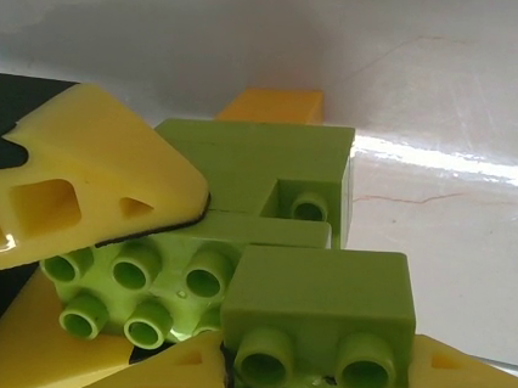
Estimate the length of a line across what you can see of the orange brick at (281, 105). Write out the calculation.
Actual size: about 3.5 cm
Endpoints: (229, 104), (323, 107)
Size in pixels = sqrt((323 - 229)^2 + (107 - 104)^2) = 94 px
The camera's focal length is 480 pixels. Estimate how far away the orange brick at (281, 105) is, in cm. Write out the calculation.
Depth = focal length * actual size / size in pixels = 480 * 3.5 / 94 = 17.9 cm
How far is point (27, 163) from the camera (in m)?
0.08
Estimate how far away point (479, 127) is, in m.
0.18
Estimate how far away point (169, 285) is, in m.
0.10
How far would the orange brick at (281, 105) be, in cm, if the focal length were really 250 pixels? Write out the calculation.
Depth = focal length * actual size / size in pixels = 250 * 3.5 / 94 = 9.3 cm
